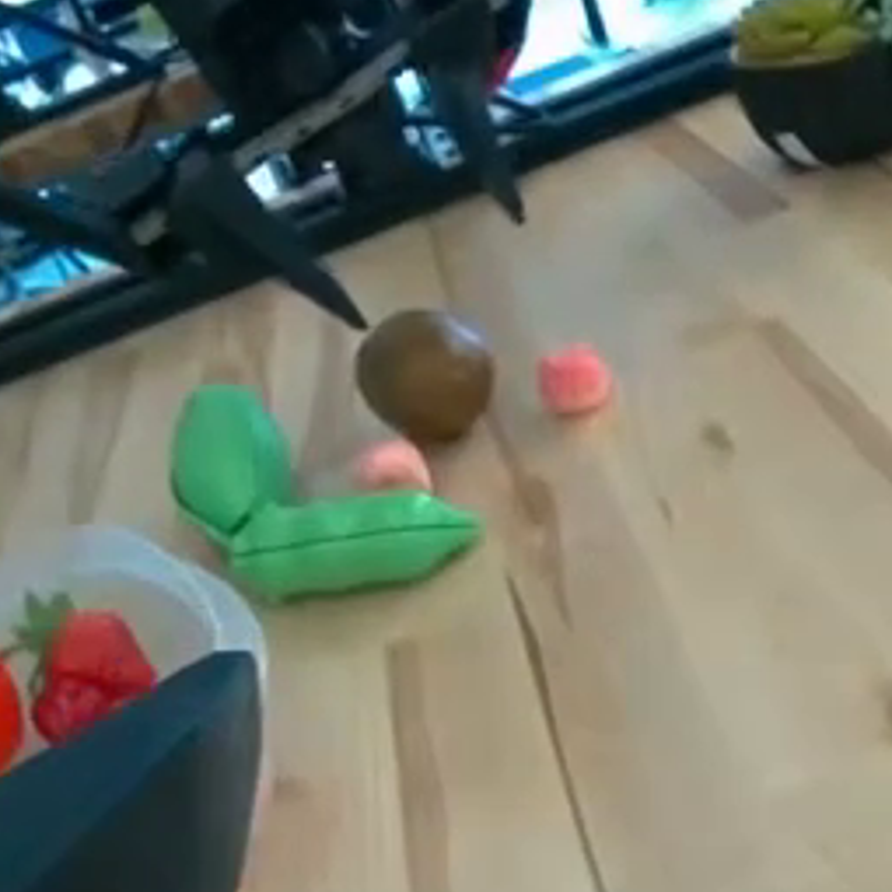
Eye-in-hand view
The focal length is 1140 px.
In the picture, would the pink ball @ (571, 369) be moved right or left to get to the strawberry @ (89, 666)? left
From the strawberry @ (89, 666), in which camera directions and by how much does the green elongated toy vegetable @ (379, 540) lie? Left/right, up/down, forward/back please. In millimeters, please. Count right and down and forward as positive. [92, -40, 12]
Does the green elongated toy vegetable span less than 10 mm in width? no
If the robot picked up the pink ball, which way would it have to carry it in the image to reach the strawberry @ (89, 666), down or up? down
